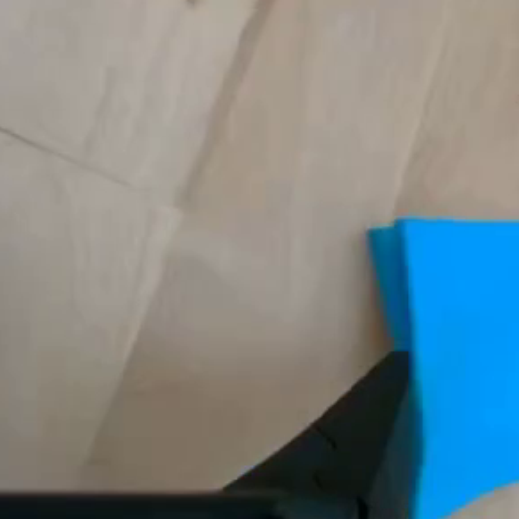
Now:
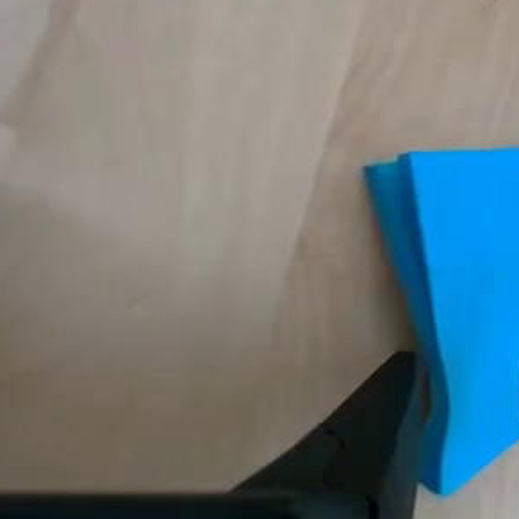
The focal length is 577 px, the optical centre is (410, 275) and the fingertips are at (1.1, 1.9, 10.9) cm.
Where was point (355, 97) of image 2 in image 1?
[416, 176]
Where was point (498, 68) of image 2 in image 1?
out of view
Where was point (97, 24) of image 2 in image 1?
[242, 126]
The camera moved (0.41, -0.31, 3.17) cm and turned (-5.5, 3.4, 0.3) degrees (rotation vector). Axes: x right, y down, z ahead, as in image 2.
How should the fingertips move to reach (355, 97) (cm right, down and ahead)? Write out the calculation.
In image 1: (416, 176)
Lens distortion: small
Without the rotation = (416, 176) rotated by (5.5, -3.4, -0.3) degrees = (381, 118)
Shift in x = 381 - 355 = 26 px
Pixels from centre = 381 - 410 = -29 px
Depth = (focal length · move right - pixels from centre · move ahead) / shift = (577 · 0.41 - (-29) · 3.17) / 26 = (236.57 - (-91.93)) / 26 = 328.5 / 26 = 12.6 cm
Right of the camera = (x - centre x) · depth / focal length = (355 - 410) · 12.6 / 577 = -1.2 cm
Down from the camera = (y - centre y) · depth / focal length = (97 - 275) · 12.6 / 577 = -3.9 cm
From the fingertips = (right, down, depth) - fingertips = (-1.2, -3.9, 12.6) - (1.1, 1.9, 10.9) = (-2.3, -5.8, 1.7) cm
Between the fingers? no
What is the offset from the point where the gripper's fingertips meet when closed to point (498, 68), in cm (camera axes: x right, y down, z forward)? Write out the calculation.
In image 1: out of view, so can't triangulate
Depth ≈ 15.9 cm
Right of the camera = (x - centre x) · depth / focal length = (498 - 410) · 15.9 / 577 = 2.4 cm
Down from the camera = (y - centre y) · depth / focal length = (68 - 275) · 15.9 / 577 = -5.7 cm
From the fingertips = (right, down, depth) - fingertips = (2.4, -5.7, 15.9) - (1.1, 1.9, 10.9) = (1.3, -7.6, 5.0) cm
Between the fingers? no
